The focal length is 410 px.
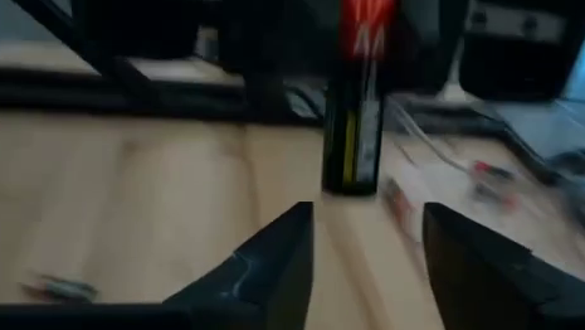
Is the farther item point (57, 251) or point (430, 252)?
point (57, 251)

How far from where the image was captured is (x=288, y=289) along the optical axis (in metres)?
0.072

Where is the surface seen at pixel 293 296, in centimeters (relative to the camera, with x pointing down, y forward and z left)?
(2.5, 7.8, 0.0)

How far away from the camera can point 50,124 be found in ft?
1.532

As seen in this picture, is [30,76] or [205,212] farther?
[30,76]

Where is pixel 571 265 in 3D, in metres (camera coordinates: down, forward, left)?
(0.105, 0.406, -0.292)

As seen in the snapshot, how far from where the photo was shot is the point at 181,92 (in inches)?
20.65

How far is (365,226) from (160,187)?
206 millimetres

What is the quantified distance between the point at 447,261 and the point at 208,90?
19.25 inches

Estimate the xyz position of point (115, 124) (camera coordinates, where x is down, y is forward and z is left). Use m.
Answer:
(-0.048, 0.486, 0.203)

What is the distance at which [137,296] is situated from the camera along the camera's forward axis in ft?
1.032

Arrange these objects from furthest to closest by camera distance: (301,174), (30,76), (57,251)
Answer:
1. (30,76)
2. (301,174)
3. (57,251)

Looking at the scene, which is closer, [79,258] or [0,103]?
[79,258]

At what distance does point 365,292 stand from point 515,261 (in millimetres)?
292

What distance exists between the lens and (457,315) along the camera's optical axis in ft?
0.264

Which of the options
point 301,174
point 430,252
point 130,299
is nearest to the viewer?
point 430,252

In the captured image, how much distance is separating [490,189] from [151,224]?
390mm

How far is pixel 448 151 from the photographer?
1.810 feet

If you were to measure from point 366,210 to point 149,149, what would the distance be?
0.245 meters

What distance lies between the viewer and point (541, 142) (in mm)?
556

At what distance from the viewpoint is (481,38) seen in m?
0.146

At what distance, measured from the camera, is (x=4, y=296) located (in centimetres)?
30.0
